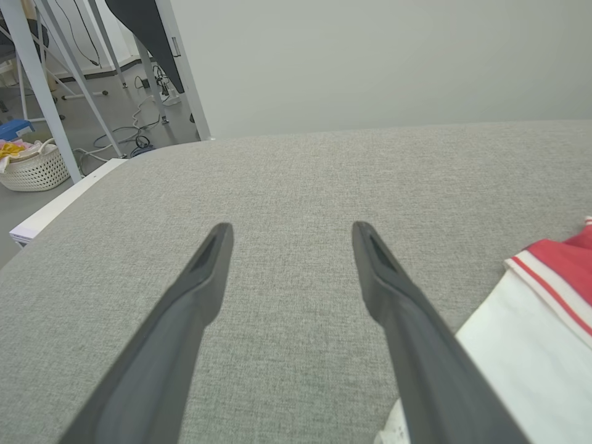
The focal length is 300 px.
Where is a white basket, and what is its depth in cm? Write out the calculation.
Position in the image: (37, 173)
Endpoints: (24, 158), (40, 191)
Apparent size = √((40 − 24)² + (191 − 158)²) = 37 px
True size ≈ 13.2 cm
Depth = focal length × true size ÷ apparent size = 300 × 13.2 ÷ 37 = 107.0 cm
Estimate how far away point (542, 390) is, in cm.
13.0
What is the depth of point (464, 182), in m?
0.244
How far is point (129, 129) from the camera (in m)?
1.563
